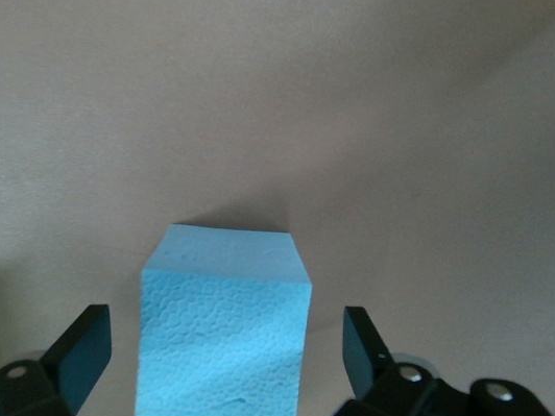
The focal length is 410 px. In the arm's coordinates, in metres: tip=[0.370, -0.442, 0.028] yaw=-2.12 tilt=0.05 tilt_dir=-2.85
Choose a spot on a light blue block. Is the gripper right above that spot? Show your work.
Light blue block: at (225, 293)
Where the gripper would land: (226, 330)
Offset right in the picture: about 0.001 m
Offset up in the picture: about 0.025 m
Picture right, in the arm's axes = (cos(yaw), sin(yaw)) = (cos(-2.12), sin(-2.12)) = (-0.522, -0.853)
Picture up, in the arm's axes = (-sin(yaw), cos(yaw)) = (0.853, -0.522)
Move = offset right * picture right + offset up * picture up = 0.001 * (-0.522, -0.853) + 0.025 * (0.853, -0.522) = (0.021, -0.014) m
New position = tip + move = (0.370, -0.442) + (0.021, -0.014) = (0.391, -0.456) m
Length of the move = sqrt(0.021^2 + (-0.014)^2) = 0.025 m
Lined up (within 0.02 m)? 0.025 >= 0.02, so no
